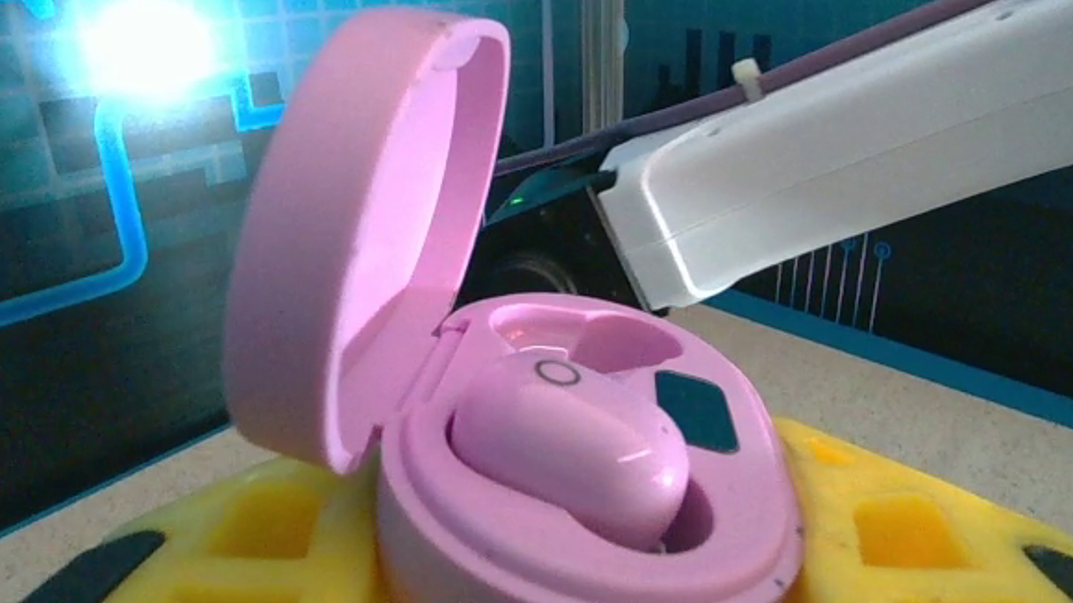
1. Were the wrist camera rolled upside down about its lens axis, would the purple earbud @ (552, 430) show up to the left or right of the lid? Answer in JSON.
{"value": "left"}
2. In pixel coordinates where y counts downward from the top row, which of the lid or the purple earbud @ (552, 430) has the larger y value? Answer in JSON.
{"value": "the purple earbud"}
3. Would the horizontal pixel coordinate of the centre be smaller than that of the lid? Answer in JSON.
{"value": "no"}
